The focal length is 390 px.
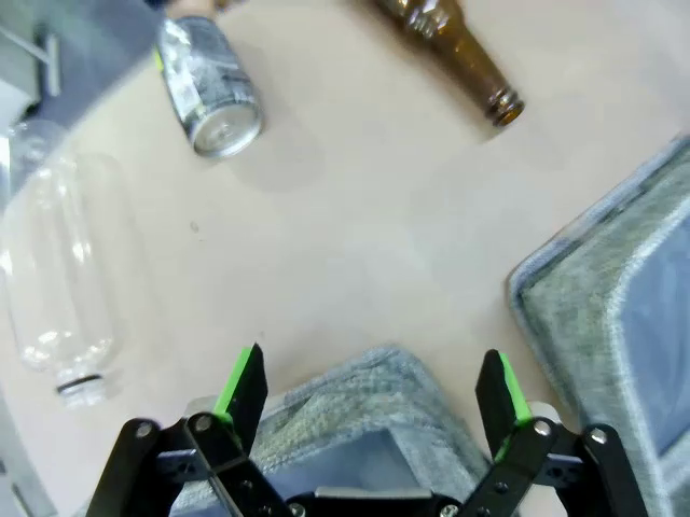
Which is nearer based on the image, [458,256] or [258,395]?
[258,395]

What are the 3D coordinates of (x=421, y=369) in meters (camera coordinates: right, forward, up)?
(0.048, 0.237, -0.066)

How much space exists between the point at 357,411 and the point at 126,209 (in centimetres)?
24.9

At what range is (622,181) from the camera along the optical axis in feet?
0.744

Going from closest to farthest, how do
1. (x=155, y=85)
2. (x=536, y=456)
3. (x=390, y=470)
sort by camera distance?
(x=536, y=456) → (x=390, y=470) → (x=155, y=85)

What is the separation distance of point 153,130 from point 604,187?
35.2 cm

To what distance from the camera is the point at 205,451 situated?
85 millimetres

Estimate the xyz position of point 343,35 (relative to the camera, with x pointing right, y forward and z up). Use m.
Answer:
(-0.001, 0.268, 0.178)

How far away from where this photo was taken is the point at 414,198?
250mm

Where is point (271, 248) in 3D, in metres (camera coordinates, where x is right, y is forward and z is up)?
(-0.050, 0.262, 0.011)

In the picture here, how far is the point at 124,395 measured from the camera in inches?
10.68

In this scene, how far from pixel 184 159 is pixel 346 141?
0.416ft

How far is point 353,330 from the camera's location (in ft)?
0.817

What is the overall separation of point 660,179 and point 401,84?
0.662 feet

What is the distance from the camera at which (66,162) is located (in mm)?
303

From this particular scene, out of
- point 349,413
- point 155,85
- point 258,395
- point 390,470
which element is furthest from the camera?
point 155,85

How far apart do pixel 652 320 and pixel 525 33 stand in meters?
0.233

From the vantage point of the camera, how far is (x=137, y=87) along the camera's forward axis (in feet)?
0.971

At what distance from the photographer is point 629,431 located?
12.5cm

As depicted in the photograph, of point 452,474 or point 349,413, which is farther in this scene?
point 349,413

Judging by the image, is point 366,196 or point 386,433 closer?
point 386,433

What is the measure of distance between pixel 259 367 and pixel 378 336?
125mm

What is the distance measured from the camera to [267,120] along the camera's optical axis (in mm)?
271
